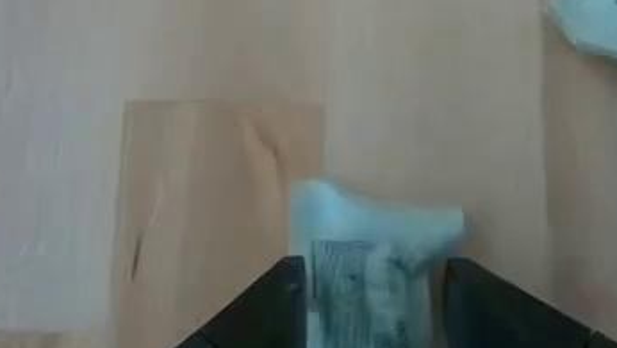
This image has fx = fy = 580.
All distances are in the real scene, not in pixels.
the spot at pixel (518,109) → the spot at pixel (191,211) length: 6.9cm.
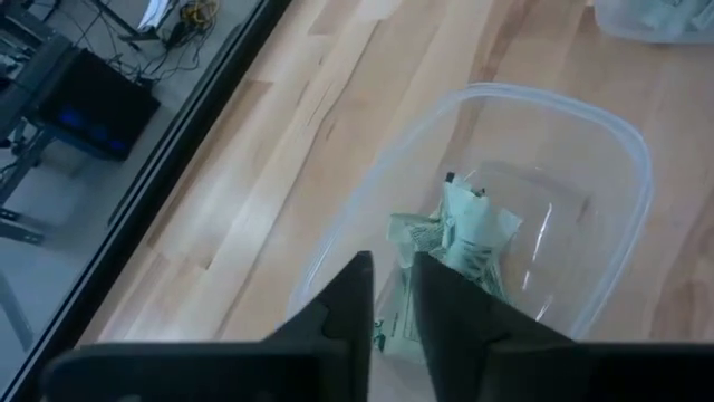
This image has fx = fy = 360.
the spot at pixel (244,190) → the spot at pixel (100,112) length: 228.0cm.
